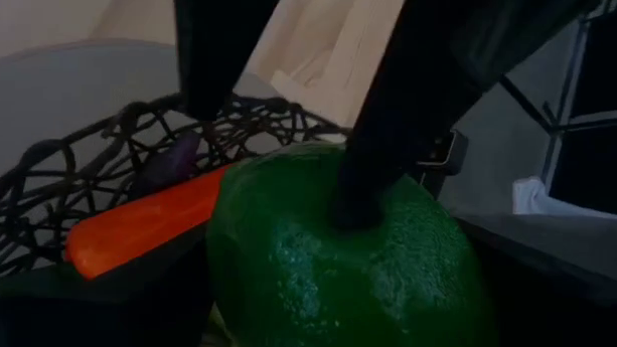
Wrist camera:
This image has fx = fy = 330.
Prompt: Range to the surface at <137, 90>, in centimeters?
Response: 26.0 centimeters

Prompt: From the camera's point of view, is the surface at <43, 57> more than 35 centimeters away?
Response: no

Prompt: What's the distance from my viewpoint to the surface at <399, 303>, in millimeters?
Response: 68 millimeters

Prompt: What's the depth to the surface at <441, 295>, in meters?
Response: 0.070 meters

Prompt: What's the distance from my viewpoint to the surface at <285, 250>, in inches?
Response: 2.9 inches

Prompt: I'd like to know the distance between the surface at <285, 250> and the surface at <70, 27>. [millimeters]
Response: 271 millimeters

